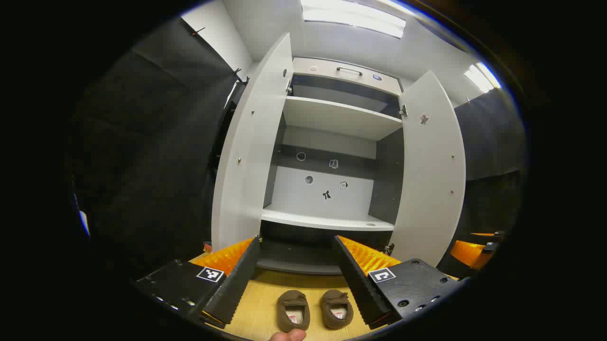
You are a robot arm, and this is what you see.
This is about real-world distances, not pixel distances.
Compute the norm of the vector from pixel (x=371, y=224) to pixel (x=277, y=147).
The vector from pixel (x=371, y=224) to pixel (x=277, y=147) has a length of 512 millimetres.
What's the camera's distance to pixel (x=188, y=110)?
Along the camera's viewing axis, pixel (x=188, y=110) is 656 millimetres out.
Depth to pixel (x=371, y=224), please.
The camera's distance to pixel (x=371, y=224) comes out to 476 millimetres.
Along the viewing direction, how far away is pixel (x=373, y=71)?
The camera is separated from pixel (x=373, y=71) by 545 millimetres.
